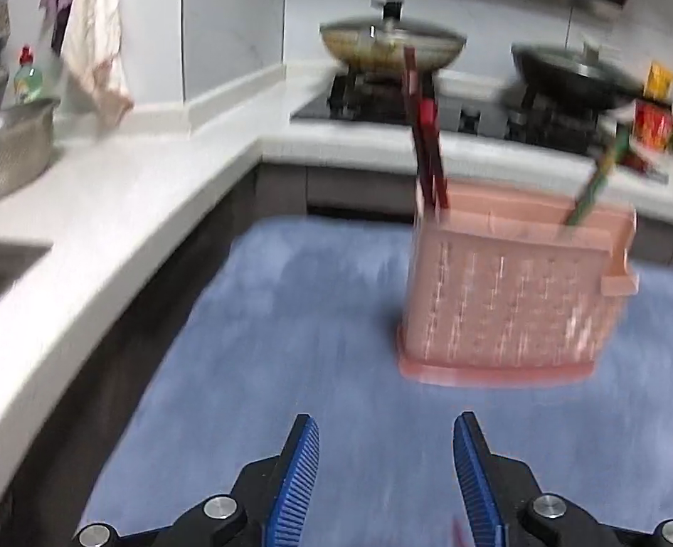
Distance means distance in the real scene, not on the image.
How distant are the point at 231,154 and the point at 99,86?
299 mm

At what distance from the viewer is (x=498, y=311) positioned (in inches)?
11.88

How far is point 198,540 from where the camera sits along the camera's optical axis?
6.6cm

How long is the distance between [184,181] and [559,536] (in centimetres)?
55.4

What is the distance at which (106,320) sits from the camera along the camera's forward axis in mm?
353

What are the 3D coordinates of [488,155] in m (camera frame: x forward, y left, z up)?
(0.665, -0.242, 0.196)

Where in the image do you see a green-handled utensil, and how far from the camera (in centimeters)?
(597, 183), 28.8 centimeters

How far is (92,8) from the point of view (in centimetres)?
55.5

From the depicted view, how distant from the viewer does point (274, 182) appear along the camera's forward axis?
29.47 inches

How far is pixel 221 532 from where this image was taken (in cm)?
6.8

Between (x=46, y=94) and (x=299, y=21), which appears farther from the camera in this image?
(x=299, y=21)

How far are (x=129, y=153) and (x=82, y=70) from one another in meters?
0.192

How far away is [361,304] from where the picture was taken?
42.8cm

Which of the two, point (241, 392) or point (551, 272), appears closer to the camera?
point (551, 272)

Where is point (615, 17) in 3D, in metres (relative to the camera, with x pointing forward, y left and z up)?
(0.856, -0.719, 0.720)

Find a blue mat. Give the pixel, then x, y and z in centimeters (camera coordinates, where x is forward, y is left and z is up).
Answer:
[267, 360], at (36.4, 5.9, -7.3)

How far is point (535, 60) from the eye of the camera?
774 mm

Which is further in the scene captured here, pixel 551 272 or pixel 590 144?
pixel 590 144

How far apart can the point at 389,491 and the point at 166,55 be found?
0.724 metres
